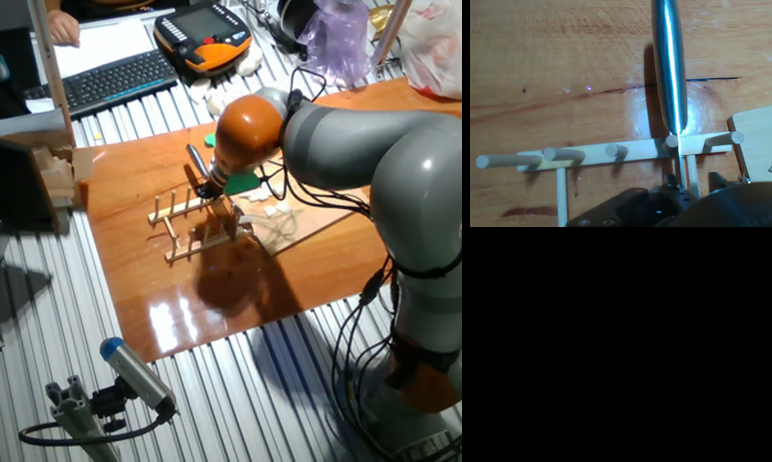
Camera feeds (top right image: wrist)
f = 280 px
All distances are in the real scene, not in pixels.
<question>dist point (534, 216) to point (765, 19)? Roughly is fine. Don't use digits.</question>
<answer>thirty-five centimetres</answer>
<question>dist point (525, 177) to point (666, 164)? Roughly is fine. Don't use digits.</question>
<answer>sixteen centimetres</answer>
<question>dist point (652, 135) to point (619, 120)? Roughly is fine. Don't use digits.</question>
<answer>four centimetres</answer>
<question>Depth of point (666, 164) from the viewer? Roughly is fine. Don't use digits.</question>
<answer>thirty-three centimetres</answer>
